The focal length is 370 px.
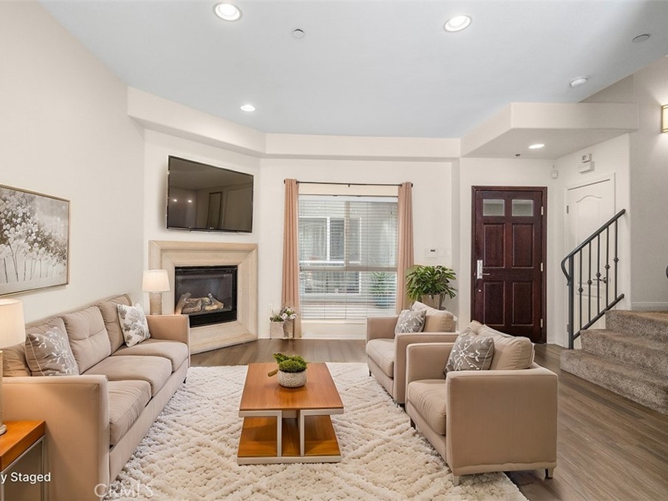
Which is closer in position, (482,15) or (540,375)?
(540,375)

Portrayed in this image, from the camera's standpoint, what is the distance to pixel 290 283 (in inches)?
226

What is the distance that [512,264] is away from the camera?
5801 mm

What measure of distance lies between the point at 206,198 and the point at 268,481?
146 inches

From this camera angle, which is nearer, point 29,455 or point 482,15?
point 29,455

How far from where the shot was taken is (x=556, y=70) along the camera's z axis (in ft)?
12.0

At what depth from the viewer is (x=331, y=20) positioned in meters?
2.80

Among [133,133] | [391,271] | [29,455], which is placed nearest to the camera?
[29,455]

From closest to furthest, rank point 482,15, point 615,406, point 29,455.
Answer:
point 29,455
point 482,15
point 615,406

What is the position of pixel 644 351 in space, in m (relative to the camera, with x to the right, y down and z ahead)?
(3.00, 0.98, 3.74)

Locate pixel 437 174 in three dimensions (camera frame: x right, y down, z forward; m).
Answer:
(1.65, -1.23, 6.09)

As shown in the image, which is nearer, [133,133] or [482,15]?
[482,15]

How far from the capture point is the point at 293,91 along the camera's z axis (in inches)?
160

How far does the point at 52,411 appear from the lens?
75.0 inches

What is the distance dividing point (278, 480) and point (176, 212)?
11.5 feet

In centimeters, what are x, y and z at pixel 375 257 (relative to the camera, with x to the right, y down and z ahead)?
(66, 12, 604)

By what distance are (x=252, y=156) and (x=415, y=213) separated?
8.87 feet

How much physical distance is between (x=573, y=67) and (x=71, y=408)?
186 inches

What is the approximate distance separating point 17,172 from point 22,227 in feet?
1.23

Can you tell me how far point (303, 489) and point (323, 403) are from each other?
48 centimetres

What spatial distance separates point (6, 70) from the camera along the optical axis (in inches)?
93.0

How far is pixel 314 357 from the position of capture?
4806 mm

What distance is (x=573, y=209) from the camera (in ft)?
18.2
